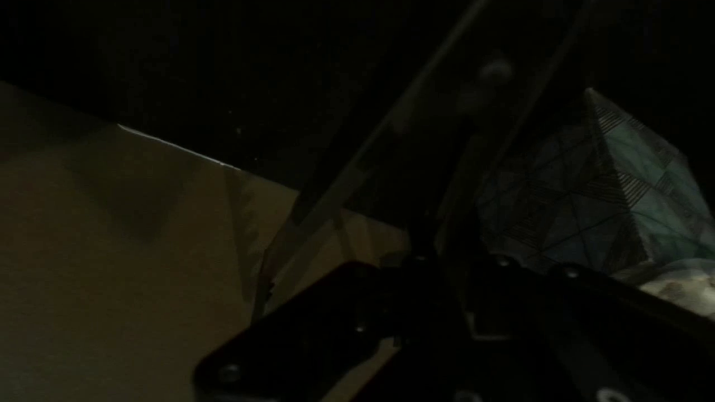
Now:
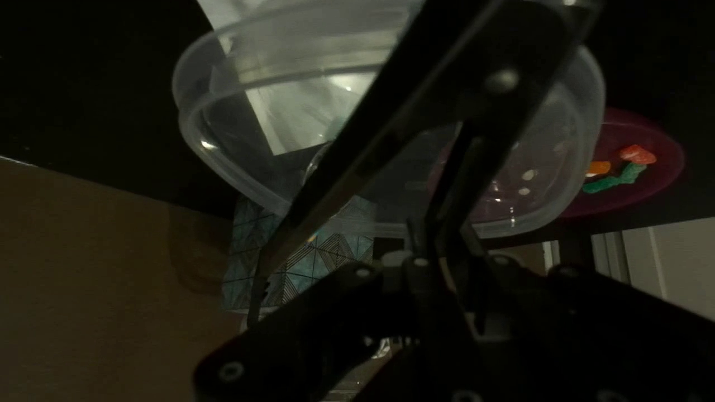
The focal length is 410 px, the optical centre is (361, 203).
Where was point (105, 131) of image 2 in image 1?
[349, 72]
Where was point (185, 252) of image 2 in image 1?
hidden
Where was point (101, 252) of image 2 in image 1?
[314, 274]
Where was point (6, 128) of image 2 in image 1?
[239, 99]
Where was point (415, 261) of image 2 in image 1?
on the gripper
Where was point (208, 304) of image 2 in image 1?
hidden
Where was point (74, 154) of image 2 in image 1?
[297, 137]
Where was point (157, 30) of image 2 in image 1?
out of view
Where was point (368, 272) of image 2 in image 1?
on the gripper
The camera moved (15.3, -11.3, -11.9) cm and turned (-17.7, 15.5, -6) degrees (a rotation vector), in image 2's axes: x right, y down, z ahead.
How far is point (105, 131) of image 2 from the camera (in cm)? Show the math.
Match in image 1: (349, 72)
Lens distortion: small
Corrected for the turn = (349, 72) rotated by (17.7, -15.5, 6) degrees = (246, -107)
Parallax in y = -107 - 131 = -238 px
Pixels from centre = -107 - 203 = -310 px
Depth = (focal length × move down - pixels from centre × move ahead) / parallax = (410 × (-11.3) - (-310) × (-11.9)) / (-238) = (-4633 - 3689) / (-238) = -8322 / (-238) = 35.0 cm
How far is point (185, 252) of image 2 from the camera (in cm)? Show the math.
Match in image 1: hidden, so can't triangulate
Estimated depth ≈ 52.7 cm
